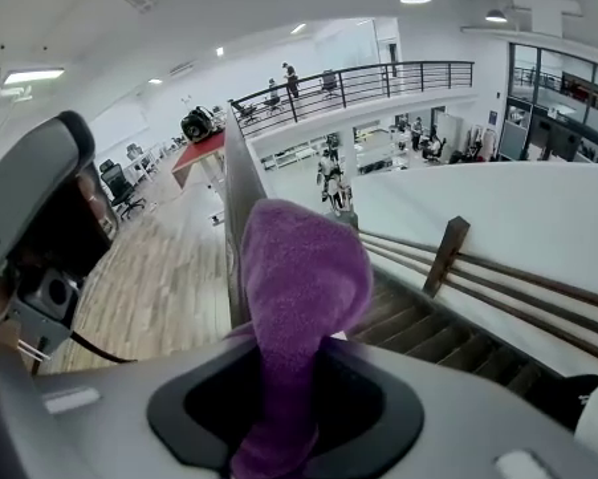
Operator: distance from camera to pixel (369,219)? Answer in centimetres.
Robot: 327.4 cm
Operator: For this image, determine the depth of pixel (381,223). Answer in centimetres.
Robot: 293.0 cm
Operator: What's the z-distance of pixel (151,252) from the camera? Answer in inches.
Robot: 84.9 in
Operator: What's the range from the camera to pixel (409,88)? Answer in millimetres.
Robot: 4254 mm
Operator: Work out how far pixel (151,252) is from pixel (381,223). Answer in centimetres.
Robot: 322.9 cm
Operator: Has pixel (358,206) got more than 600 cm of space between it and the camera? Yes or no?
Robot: no
